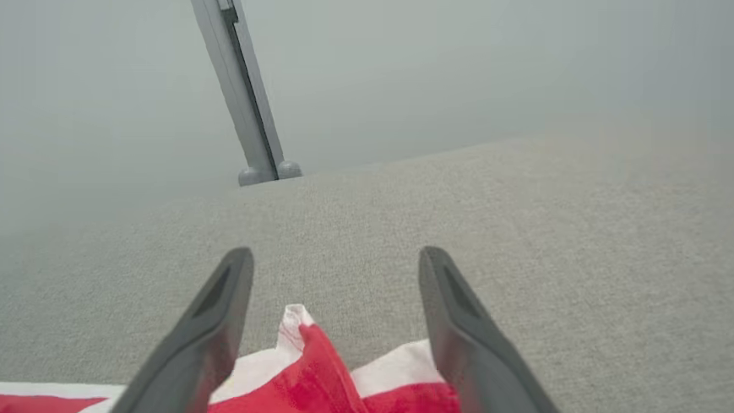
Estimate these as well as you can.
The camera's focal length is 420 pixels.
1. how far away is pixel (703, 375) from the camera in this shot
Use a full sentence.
Seen from the camera, pixel (703, 375) lies at a depth of 7.1 in.
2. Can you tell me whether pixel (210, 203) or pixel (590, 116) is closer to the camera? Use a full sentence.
Out of pixel (210, 203) and pixel (590, 116), closest to the camera is pixel (210, 203).
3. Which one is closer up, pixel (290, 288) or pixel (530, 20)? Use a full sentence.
Between pixel (290, 288) and pixel (530, 20), the one more in the foreground is pixel (290, 288).
